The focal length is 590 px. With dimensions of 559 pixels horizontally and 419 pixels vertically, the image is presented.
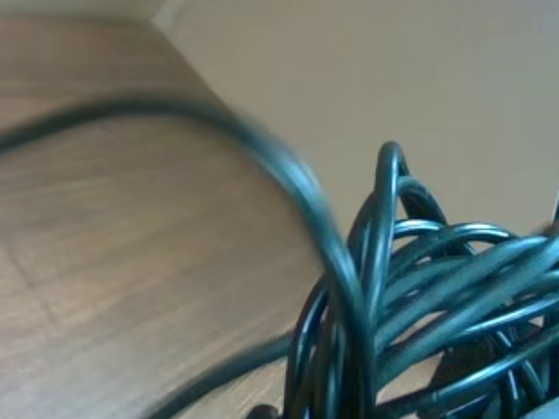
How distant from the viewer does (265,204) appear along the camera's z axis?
0.834m

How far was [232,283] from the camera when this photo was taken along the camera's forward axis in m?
0.682

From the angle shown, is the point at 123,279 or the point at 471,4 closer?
the point at 123,279

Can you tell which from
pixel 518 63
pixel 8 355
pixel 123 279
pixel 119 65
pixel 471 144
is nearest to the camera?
pixel 8 355

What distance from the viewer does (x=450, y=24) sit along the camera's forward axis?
2.502 ft

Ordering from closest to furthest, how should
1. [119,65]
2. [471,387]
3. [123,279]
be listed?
[471,387]
[123,279]
[119,65]

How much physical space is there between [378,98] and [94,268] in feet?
1.520

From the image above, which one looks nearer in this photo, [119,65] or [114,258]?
[114,258]

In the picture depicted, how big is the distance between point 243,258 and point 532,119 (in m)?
0.414

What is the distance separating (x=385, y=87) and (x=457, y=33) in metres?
0.121

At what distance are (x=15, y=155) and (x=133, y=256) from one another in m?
0.153

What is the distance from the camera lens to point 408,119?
81.6 centimetres

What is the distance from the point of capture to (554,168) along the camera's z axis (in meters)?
0.735

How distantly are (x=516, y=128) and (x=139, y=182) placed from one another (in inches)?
19.07

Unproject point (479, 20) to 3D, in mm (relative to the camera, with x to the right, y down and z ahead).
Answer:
(260, -245, 744)

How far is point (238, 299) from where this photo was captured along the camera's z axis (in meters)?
0.668

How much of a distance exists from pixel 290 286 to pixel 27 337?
339mm

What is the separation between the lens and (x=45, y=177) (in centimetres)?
61.0

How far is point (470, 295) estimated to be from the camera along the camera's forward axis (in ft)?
0.410

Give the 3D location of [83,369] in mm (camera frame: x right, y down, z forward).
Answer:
(-162, 133, 494)

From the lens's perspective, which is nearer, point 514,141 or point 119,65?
point 514,141

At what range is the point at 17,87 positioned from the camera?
673 millimetres

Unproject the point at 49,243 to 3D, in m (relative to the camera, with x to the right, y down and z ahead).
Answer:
(-0.212, 0.032, 0.559)
